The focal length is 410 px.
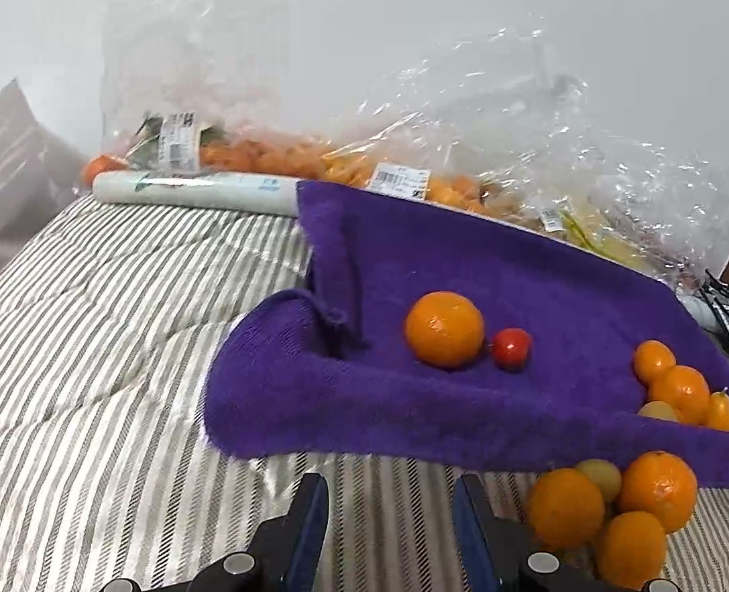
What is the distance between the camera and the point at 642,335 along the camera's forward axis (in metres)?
0.298

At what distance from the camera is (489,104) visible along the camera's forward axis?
393mm

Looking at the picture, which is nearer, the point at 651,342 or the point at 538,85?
the point at 651,342

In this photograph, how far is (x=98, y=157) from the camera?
32.4 cm

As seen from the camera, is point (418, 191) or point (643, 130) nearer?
point (418, 191)

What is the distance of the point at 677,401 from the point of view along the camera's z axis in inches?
7.37

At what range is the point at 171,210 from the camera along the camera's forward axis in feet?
1.082

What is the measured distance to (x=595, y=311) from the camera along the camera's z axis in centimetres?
31.0

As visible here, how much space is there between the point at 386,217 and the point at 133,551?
10.68 inches

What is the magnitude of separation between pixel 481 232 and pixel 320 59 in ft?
0.773

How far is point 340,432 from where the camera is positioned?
6.14 inches

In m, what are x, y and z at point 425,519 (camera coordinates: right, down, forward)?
(0.023, 0.086, 0.141)

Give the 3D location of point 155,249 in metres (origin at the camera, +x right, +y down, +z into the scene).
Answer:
(-0.153, -0.041, 0.277)

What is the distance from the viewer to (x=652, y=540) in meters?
0.112

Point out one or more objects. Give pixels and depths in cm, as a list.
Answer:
- small red tomato [511,349]: 21.1 cm
- orange [444,329]: 19.9 cm
- purple towel [531,289]: 31.0 cm

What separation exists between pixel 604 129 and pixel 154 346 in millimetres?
546

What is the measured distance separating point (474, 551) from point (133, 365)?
0.177 m

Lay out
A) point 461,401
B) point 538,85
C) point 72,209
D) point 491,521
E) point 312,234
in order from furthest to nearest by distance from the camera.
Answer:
point 538,85 > point 72,209 > point 312,234 > point 461,401 > point 491,521
